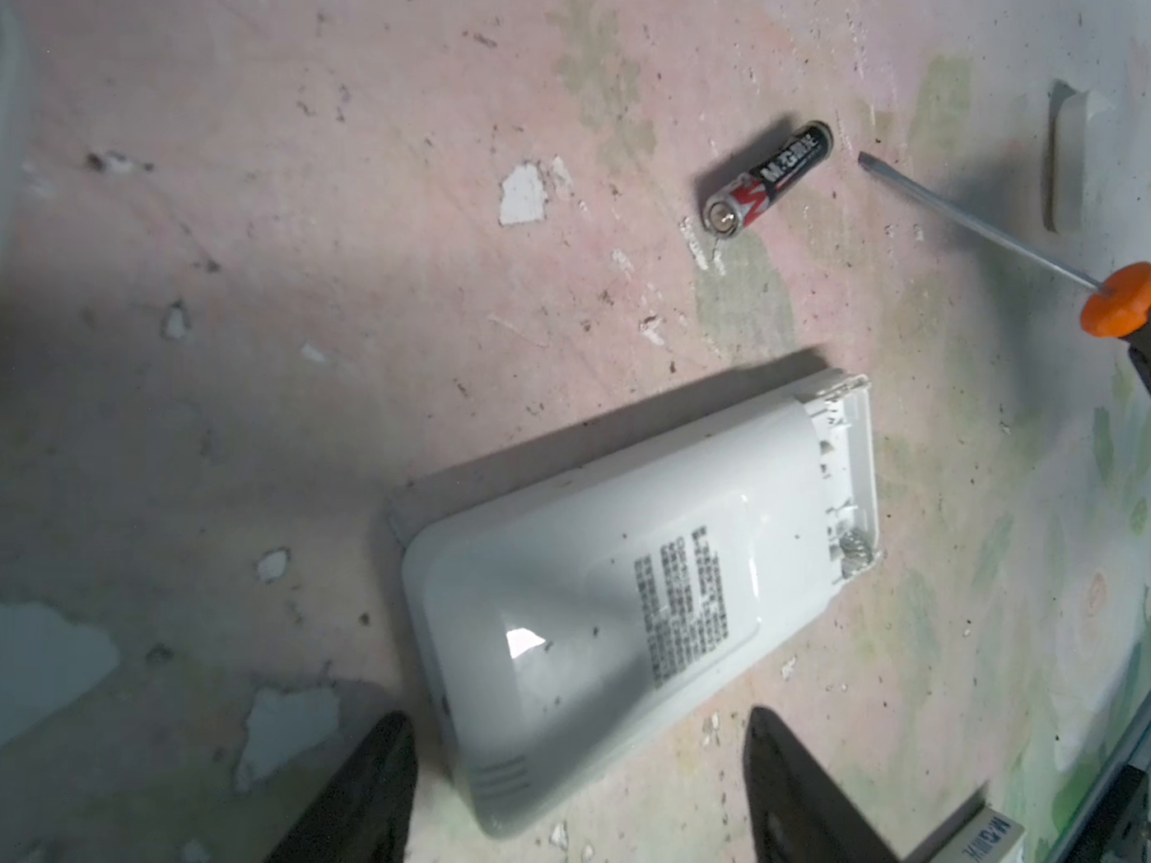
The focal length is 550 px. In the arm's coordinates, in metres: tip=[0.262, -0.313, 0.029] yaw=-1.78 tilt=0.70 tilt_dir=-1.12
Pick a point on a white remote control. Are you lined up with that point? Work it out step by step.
White remote control: pixel (617, 559)
Spot straight below the gripper: (561, 730)
Offset right in the picture ≈ 0.012 m
Offset up in the picture ≈ 0.026 m
Picture right, in the arm's axes = (cos(yaw), sin(yaw)) = (cos(-1.78), sin(-1.78)) = (-0.208, -0.978)
Picture up, in the arm's axes = (-sin(yaw), cos(yaw)) = (0.978, -0.208)
Move = offset right × picture right + offset up × picture up = 0.012 × (-0.208, -0.978) + 0.026 × (0.978, -0.208) = (0.023, -0.017) m
Goal = tip + move = (0.262, -0.313) + (0.023, -0.017) = (0.285, -0.330) m
Distance to move = √(0.023² + (-0.017)²) = 0.029 m
Lined up (within 0.02 m)? 0.029 ≥ 0.02, so no
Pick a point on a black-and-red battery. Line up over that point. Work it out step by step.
Black-and-red battery: pixel (766, 174)
Spot straight below the gripper: (561, 730)
Offset right in the picture ≈ 0.060 m
Offset up in the picture ≈ 0.101 m
Picture right, in the arm's axes = (cos(yaw), sin(yaw)) = (cos(-1.78), sin(-1.78)) = (-0.208, -0.978)
Picture up, in the arm's axes = (-sin(yaw), cos(yaw)) = (0.978, -0.208)
Move = offset right × picture right + offset up × picture up = 0.060 × (-0.208, -0.978) + 0.101 × (0.978, -0.208) = (0.086, -0.080) m
Goal = tip + move = (0.262, -0.313) + (0.086, -0.080) = (0.348, -0.393) m
Distance to move = √(0.086² + (-0.080)²) = 0.117 m
Lined up to begin with (within 0.02 m)? 0.117 ≥ 0.02, so no
